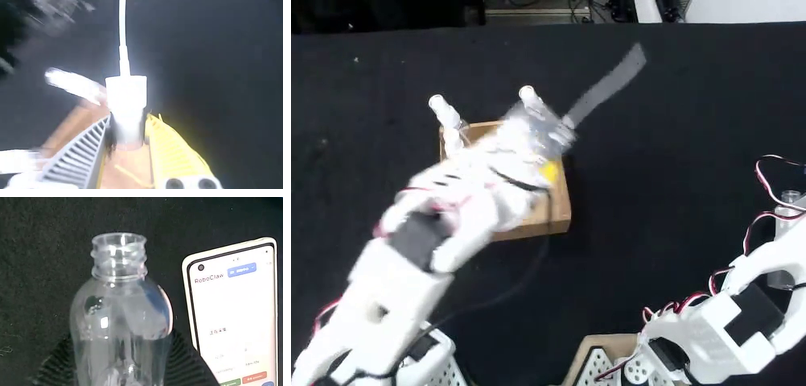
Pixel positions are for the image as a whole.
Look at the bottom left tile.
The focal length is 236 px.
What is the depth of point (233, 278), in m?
0.19
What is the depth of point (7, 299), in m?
0.18
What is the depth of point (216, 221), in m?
0.18
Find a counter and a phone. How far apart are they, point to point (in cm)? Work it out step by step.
Counter: at (21, 257), depth ≈ 17.4 cm
Phone: at (233, 330), depth ≈ 20.6 cm
Offset in the image plane ≈ 17.8 cm
Depth offset = 20.6 − 17.4 = 3.2 cm
Total distance = √(offset in the image plane² + depth offset²) = √(17.8² + 3.2²) = 18.1 cm
